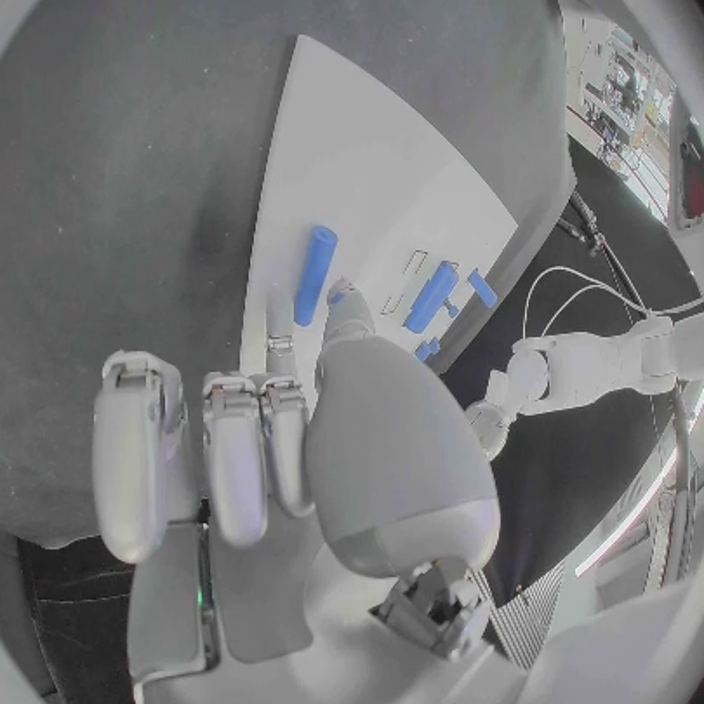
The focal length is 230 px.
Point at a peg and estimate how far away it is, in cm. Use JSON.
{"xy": [315, 273], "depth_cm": 13.2}
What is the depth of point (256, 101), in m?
0.073
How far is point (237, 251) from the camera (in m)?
0.115
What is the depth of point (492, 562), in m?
0.757
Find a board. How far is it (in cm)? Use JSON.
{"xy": [372, 157], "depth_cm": 11.2}
